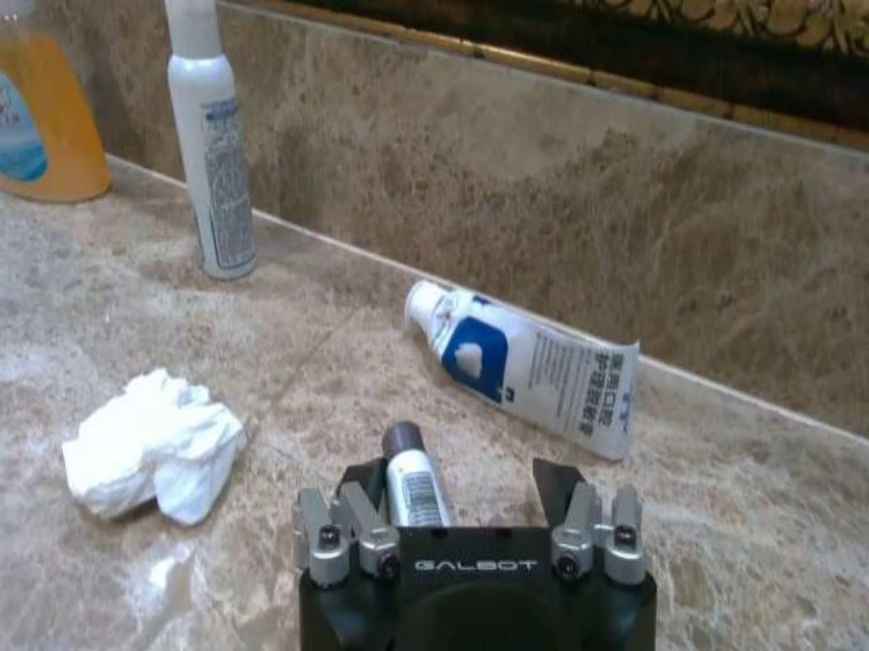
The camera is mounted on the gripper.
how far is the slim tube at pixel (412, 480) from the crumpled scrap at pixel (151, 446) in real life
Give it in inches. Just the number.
4.6
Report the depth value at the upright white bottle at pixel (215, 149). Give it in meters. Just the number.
0.281
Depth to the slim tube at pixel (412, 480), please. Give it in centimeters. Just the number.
19.1
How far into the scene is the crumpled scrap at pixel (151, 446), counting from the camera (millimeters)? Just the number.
196
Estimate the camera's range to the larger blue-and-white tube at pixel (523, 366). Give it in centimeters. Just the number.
23.9
